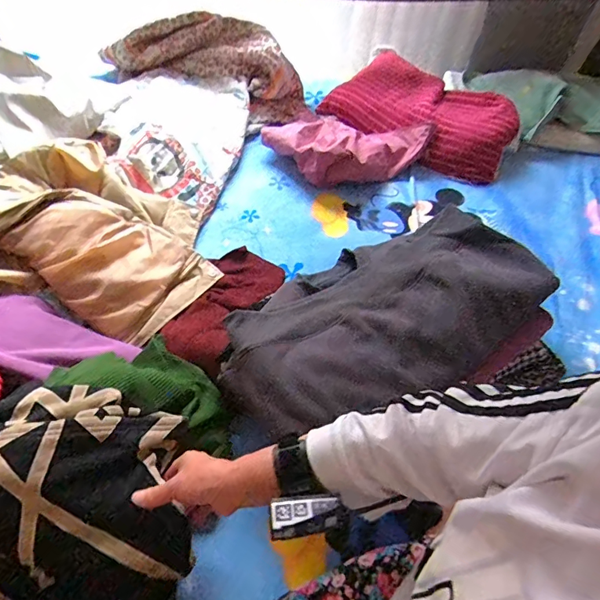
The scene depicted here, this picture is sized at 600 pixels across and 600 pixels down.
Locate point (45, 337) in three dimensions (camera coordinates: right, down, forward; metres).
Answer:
(-0.376, 0.055, 0.666)

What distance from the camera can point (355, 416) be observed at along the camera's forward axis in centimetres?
46.5

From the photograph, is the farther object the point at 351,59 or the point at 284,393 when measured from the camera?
the point at 351,59

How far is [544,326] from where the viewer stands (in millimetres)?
739

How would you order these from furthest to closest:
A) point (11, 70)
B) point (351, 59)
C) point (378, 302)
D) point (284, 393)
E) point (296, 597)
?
1. point (351, 59)
2. point (11, 70)
3. point (378, 302)
4. point (284, 393)
5. point (296, 597)

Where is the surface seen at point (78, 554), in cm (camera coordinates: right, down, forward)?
(-25.3, 29.0, 51.4)

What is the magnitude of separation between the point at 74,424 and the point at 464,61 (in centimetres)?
153.9

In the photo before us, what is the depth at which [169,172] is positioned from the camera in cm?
90.8

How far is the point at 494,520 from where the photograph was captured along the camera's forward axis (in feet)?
0.904

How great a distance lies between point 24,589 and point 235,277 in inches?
20.81

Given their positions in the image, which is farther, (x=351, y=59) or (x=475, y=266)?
(x=351, y=59)

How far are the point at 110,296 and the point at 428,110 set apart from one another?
835 mm

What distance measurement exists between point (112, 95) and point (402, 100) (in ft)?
2.258

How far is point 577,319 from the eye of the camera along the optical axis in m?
0.846

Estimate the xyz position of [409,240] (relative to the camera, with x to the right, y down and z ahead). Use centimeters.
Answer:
(19.7, -10.7, 80.7)

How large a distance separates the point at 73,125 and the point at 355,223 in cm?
64.6

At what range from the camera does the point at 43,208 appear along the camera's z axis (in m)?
0.721

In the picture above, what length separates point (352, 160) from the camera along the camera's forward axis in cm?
97.8

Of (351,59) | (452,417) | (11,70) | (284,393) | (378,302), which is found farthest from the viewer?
(351,59)

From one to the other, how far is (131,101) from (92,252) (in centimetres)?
49.1

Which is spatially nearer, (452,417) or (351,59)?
(452,417)

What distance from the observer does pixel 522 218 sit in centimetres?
99.8

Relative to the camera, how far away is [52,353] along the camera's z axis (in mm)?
642
